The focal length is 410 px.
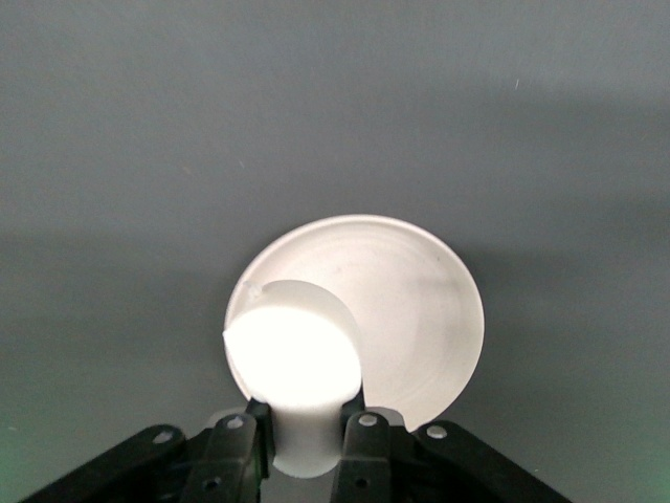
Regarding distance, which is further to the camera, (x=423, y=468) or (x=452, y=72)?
(x=452, y=72)

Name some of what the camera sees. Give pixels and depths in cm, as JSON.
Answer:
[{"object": "bun", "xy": [296, 362], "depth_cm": 12.5}, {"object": "plate", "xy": [419, 304], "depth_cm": 32.9}]

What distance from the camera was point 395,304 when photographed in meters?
0.328

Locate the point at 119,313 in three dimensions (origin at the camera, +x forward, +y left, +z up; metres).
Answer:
(0.322, 0.174, -0.046)

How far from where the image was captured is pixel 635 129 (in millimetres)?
298

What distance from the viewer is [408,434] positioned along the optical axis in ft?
0.395

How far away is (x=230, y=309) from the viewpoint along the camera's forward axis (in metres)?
0.302

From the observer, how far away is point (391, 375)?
35.0 cm

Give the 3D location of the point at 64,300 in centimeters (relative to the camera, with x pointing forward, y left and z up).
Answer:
(31.6, 21.5, -3.5)

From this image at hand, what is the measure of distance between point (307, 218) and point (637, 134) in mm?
253

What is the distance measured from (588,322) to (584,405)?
8.7 cm

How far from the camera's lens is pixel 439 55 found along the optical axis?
0.275 meters

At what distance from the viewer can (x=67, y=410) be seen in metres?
0.347

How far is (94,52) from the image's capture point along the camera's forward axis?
0.264 m

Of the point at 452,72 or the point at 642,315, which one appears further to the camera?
the point at 642,315

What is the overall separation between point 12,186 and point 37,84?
7.5 centimetres

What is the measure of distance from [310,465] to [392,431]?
0.110ft

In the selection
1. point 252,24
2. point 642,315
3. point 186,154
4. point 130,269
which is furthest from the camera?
point 642,315
